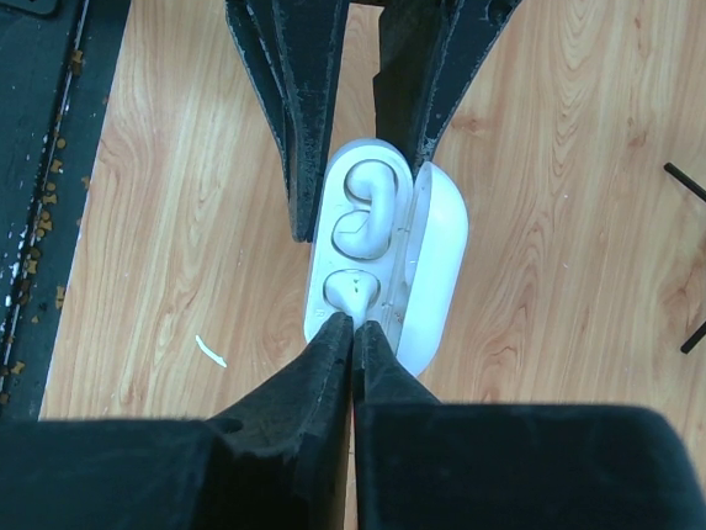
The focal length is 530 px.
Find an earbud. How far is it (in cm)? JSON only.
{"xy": [364, 227], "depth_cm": 14.1}
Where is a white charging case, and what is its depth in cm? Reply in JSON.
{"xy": [414, 270], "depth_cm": 13.3}
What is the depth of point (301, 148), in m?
0.141
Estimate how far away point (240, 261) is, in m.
0.421
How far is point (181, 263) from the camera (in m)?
0.410
